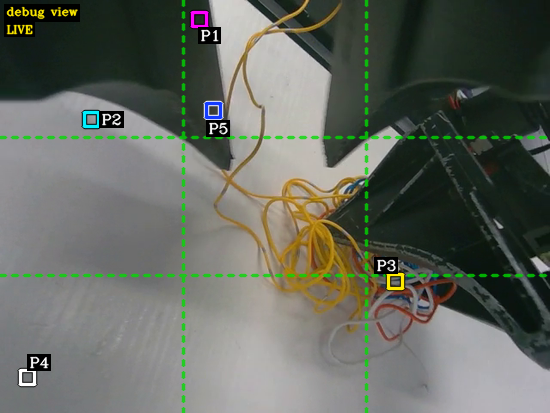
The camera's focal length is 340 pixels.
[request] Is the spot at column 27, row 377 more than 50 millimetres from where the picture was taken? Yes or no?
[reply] yes
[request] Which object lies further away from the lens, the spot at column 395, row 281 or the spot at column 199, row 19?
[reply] the spot at column 395, row 281
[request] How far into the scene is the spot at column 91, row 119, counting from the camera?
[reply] roughly 146 millimetres
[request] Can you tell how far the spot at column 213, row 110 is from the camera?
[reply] roughly 111 millimetres
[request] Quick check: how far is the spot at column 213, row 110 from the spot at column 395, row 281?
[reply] roughly 147 millimetres
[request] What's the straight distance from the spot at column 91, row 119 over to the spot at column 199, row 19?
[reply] roughly 82 millimetres
